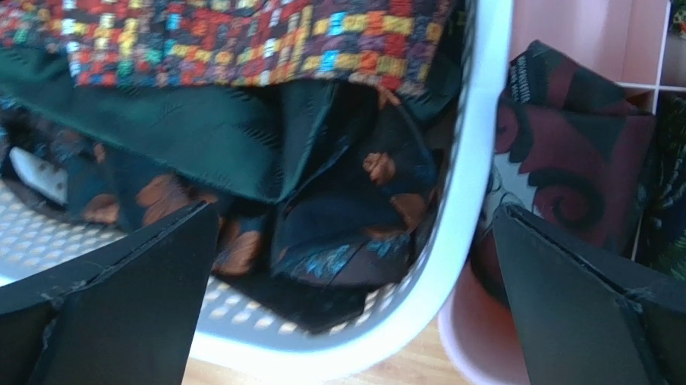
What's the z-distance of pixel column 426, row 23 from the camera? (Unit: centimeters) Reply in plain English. The estimated depth of pixel column 426, row 23 from the camera is 17.9 cm.
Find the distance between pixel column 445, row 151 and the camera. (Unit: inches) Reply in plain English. In camera coordinates, pixel column 445, row 151 has a depth of 8.2 in.
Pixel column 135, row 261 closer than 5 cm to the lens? no
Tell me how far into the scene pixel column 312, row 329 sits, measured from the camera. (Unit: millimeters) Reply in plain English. The range from the camera to pixel column 312, row 329 is 211 mm.
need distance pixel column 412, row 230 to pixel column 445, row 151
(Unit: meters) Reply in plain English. The segment joining pixel column 412, row 230 and pixel column 445, row 151 has a length of 0.036 m.
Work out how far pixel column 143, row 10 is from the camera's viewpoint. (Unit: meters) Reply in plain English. Pixel column 143, row 10 sits 0.249 m from the camera.
